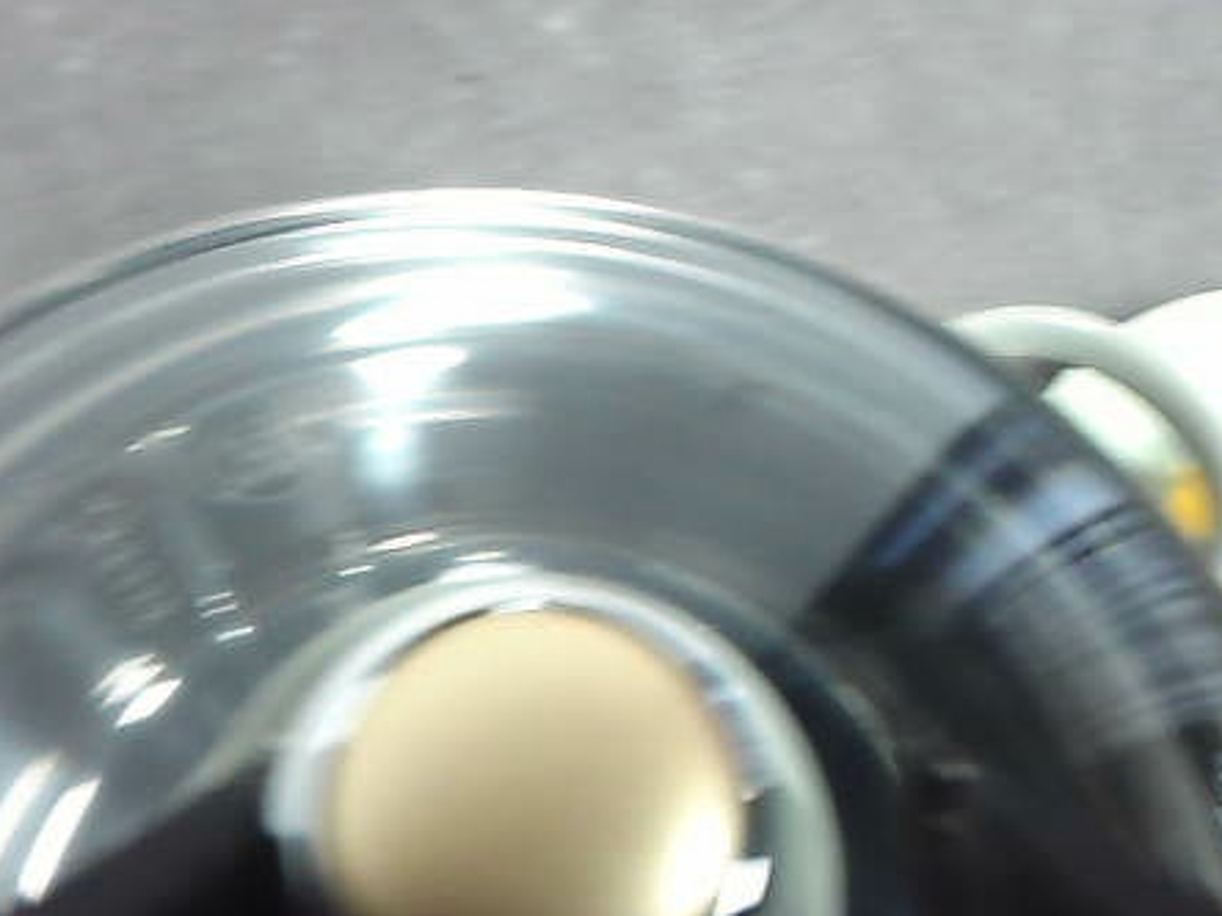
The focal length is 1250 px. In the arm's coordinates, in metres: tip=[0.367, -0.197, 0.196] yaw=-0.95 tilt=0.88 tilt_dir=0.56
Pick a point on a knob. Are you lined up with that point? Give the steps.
Knob: at (533, 812)
Where the gripper would land if it went straight down: (607, 776)
Error right in the image ≈ -0.008 m
Error up in the image ≈ -0.008 m
Image right, in the arm's axes = (cos(yaw), sin(yaw)) = (cos(-0.95), sin(-0.95)) = (0.582, -0.813)
Image up, in the arm's axes = (-sin(yaw), cos(yaw)) = (0.813, 0.582)
Move = error right × image right + error up × image up = -0.008 × (0.582, -0.813) + (-0.008) × (0.813, 0.582) = (-0.011, 0.002) m
New position = tip + move = (0.367, -0.197) + (-0.011, 0.002) = (0.356, -0.195) m
Length of the move = √((-0.011)² + 0.002²) = 0.011 m
Lined up (within 0.02 m)? 0.011 < 0.02, so yes
